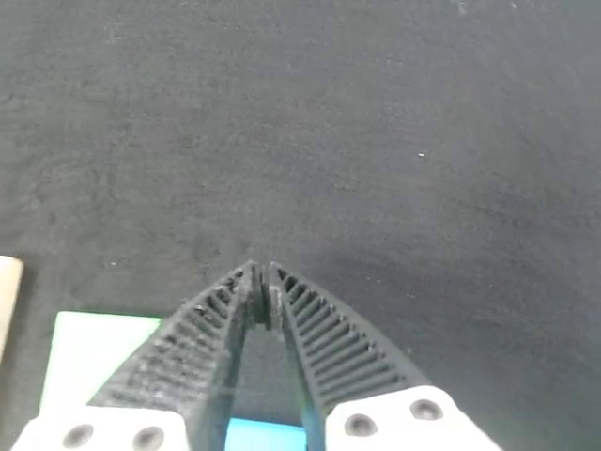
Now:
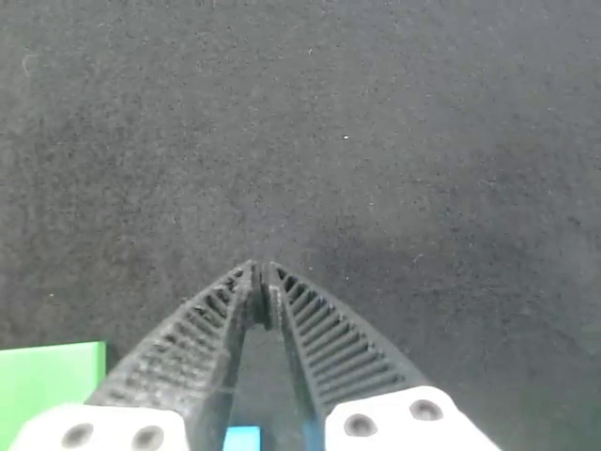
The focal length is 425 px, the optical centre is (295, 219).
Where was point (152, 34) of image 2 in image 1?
[244, 20]
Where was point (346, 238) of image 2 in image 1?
[410, 256]
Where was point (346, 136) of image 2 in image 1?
[422, 155]
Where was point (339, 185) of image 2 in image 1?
[409, 202]
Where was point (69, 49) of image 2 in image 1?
[160, 21]
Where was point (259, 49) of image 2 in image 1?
[348, 53]
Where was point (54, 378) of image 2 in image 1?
[109, 346]
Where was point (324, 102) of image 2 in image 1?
[405, 117]
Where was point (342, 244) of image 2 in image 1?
[405, 261]
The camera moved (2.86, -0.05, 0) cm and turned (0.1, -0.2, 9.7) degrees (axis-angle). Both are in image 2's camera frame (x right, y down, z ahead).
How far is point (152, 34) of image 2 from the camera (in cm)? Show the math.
Match in image 1: (244, 20)
Lens distortion: small
Without the rotation = (244, 20) rotated by (-0.1, 0.2, -9.7) degrees = (213, 32)
Disparity in x = 213 - 152 = 61 px
Pixels from centre = 213 - 295 = -82 px
Depth = (focal length * move right - pixels from centre * move ahead) / disparity = (425 * 2.86 - (-82) * 0) / 61 = (1215.5 - 0) / 61 = 1215.5 / 61 = 19.9 cm
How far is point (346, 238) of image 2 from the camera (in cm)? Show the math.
Match in image 1: (410, 256)
Lens distortion: small
Without the rotation = (410, 256) rotated by (-0.1, 0.2, -9.7) degrees = (416, 237)
Disparity in x = 416 - 346 = 70 px
Pixels from centre = 416 - 295 = 121 px
Depth = (focal length * move right - pixels from centre * move ahead) / disparity = (425 * 2.86 - 121 * 0) / 70 = (1215.5 - 0) / 70 = 1215.5 / 70 = 17.4 cm
